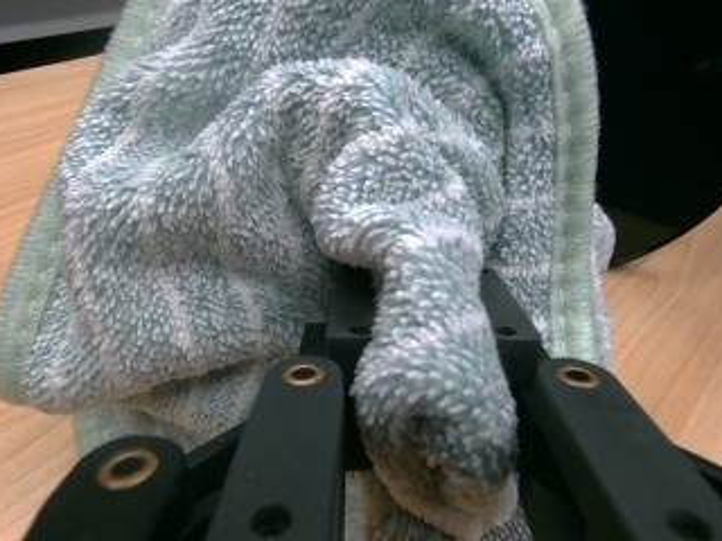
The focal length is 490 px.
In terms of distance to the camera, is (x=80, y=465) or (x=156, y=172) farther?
(x=156, y=172)

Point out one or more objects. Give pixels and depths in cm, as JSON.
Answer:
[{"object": "towel", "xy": [337, 170], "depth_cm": 8.8}]

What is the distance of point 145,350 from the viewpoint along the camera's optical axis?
0.301ft

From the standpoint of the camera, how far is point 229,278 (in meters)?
0.095

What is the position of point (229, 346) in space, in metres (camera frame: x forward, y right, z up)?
(0.095, -0.026, -0.015)

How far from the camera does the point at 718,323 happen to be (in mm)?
239

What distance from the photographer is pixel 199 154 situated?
0.089 m

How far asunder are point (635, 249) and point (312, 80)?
0.761 feet

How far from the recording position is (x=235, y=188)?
0.089 metres

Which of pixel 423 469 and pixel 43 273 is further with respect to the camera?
pixel 43 273

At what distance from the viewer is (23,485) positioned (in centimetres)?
16.3

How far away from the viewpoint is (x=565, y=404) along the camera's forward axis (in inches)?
2.56

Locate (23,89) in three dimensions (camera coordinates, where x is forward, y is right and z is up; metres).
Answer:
(0.375, -0.260, 0.140)

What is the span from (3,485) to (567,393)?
18.5 cm

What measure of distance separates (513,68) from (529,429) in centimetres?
6.9

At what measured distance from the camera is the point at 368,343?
7.9cm
